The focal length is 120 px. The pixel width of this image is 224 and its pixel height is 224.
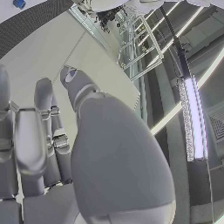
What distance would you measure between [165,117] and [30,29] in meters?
2.150

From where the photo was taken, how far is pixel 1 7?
0.110m

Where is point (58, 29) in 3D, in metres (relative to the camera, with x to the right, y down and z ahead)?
(-0.446, -0.587, 0.857)

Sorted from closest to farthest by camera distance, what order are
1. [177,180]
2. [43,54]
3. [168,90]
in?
[43,54], [177,180], [168,90]

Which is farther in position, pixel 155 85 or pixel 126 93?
pixel 155 85

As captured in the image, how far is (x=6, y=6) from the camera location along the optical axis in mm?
121

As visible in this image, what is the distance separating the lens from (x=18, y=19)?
7.65 inches

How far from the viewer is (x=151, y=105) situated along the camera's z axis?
7.866 feet

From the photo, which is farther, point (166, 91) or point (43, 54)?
point (166, 91)

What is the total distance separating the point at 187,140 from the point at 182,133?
4.987 feet

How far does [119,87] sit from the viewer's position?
1231mm

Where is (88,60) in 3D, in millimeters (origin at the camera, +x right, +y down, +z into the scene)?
(-207, -383, 1031)

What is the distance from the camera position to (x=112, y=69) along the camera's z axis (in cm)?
117.7

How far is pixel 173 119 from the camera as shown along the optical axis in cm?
198.1

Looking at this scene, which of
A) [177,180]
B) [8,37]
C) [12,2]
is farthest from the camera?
[177,180]

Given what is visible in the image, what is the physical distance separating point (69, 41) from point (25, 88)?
506mm

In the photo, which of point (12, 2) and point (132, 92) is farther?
point (132, 92)

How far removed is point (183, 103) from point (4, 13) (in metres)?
0.753

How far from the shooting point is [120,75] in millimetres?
1233

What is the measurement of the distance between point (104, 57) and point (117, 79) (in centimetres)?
23.6

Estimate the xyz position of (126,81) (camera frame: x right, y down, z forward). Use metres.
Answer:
(0.166, -0.264, 1.277)

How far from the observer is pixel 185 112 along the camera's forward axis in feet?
1.880

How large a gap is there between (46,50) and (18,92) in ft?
1.197
